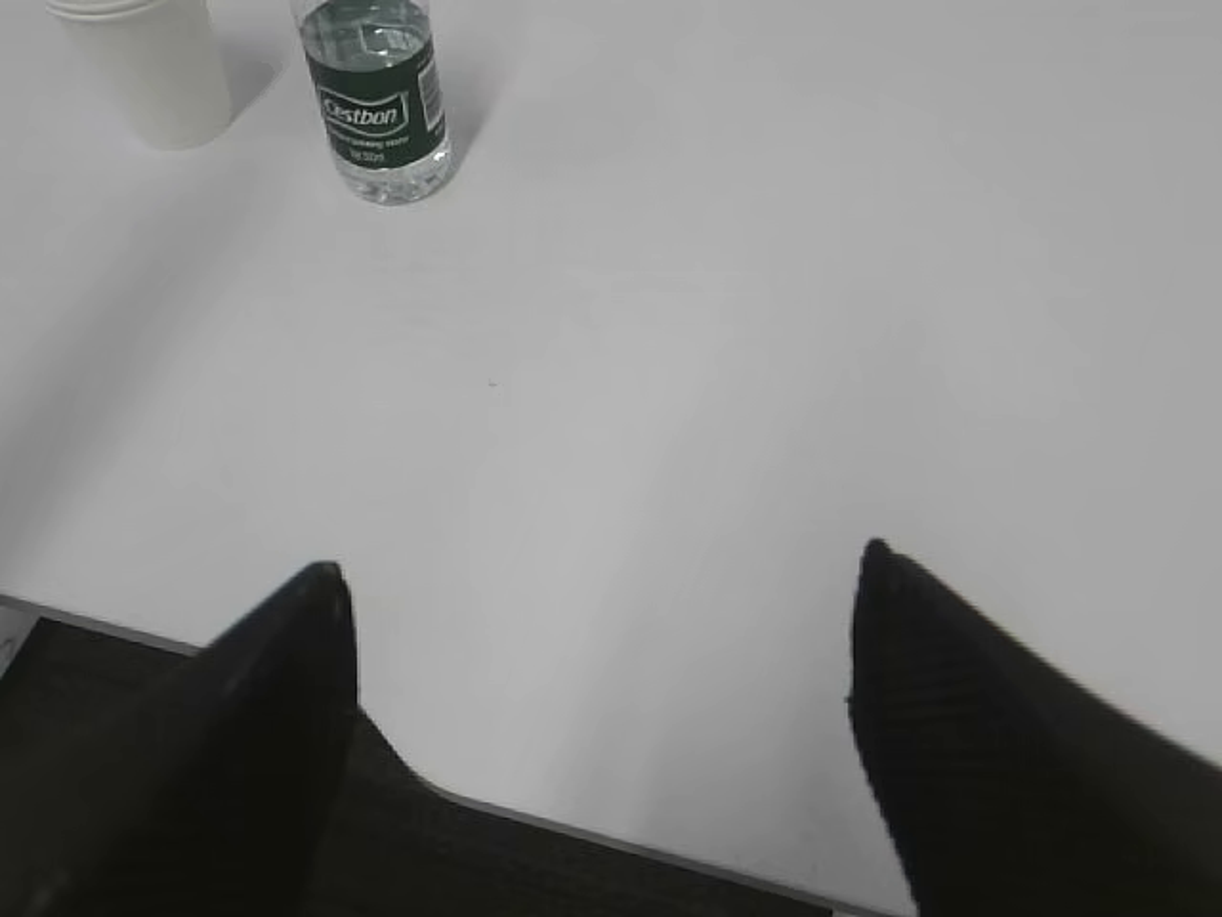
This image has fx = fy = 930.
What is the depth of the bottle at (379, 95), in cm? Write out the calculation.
Physical size ~ 5.6 cm
Edge pixels: (320, 108), (440, 83)
Apparent size = sqrt((440 - 320)**2 + (108 - 83)**2) = 123 px
Depth = focal length * physical size / apparent size = 930 * 5.6 / 123 = 42.3 cm
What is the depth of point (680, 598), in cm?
35.5
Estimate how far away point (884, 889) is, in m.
0.301
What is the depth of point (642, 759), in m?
0.322
